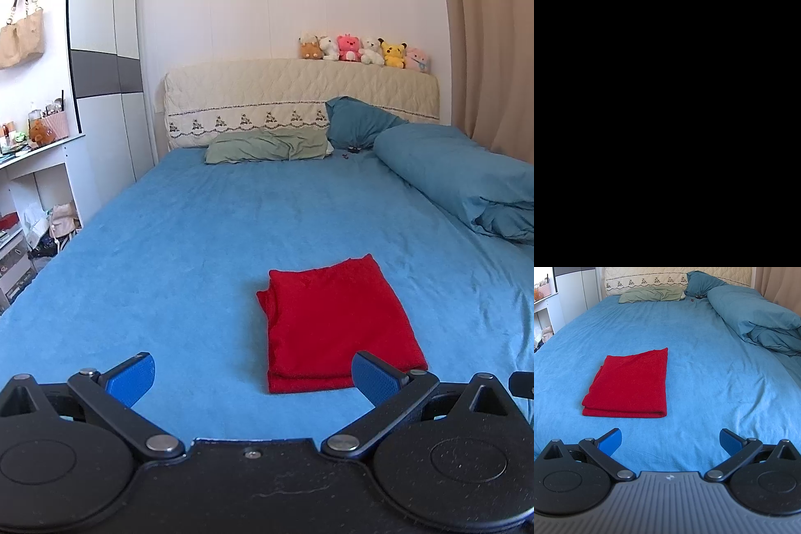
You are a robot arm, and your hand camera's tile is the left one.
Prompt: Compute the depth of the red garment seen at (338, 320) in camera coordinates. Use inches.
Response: 17.3

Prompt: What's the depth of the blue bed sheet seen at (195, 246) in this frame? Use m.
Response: 0.707

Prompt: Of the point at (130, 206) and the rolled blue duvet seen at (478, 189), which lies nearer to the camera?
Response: rolled blue duvet seen at (478, 189)

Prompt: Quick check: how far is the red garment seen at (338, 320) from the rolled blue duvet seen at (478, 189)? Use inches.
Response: 24.4

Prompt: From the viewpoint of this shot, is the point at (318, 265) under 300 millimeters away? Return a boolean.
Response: false

